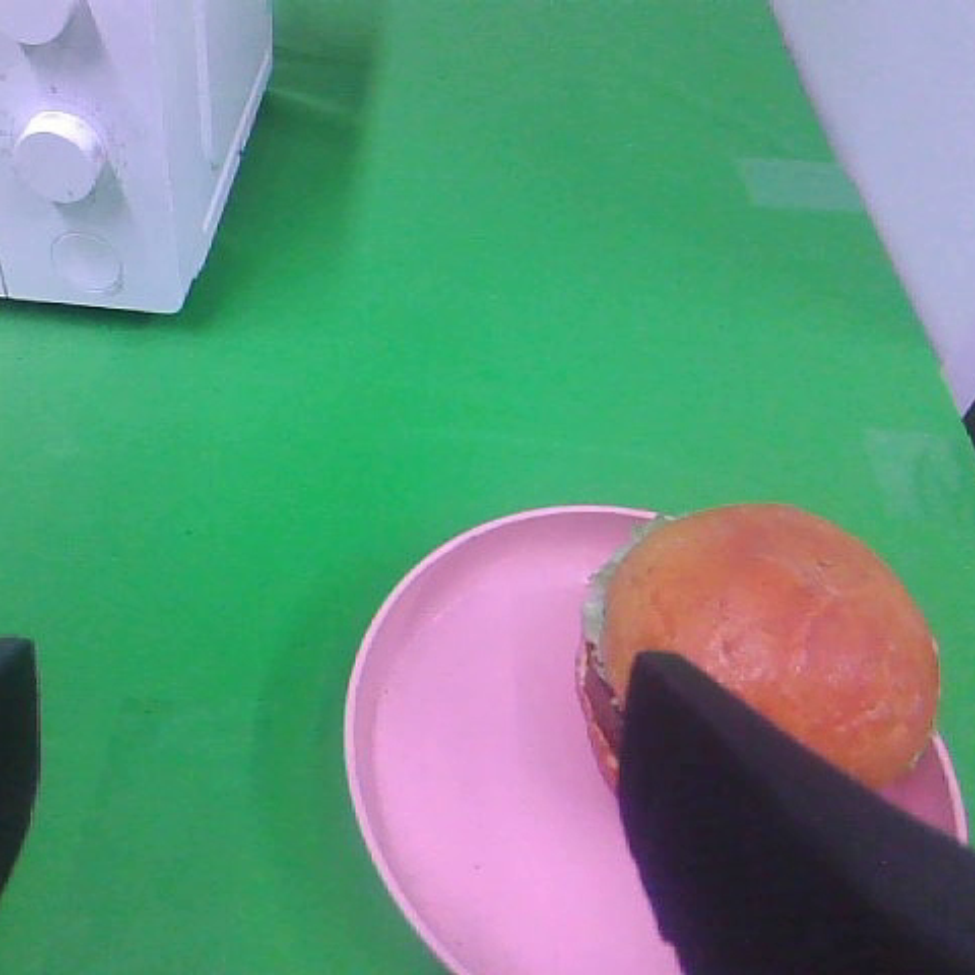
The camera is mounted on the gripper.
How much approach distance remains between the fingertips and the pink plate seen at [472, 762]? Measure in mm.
roughly 205 mm

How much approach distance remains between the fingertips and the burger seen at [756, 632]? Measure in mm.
roughly 148 mm

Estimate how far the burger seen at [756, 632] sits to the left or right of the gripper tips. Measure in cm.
right 12.1 cm

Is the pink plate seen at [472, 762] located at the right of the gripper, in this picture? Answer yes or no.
yes

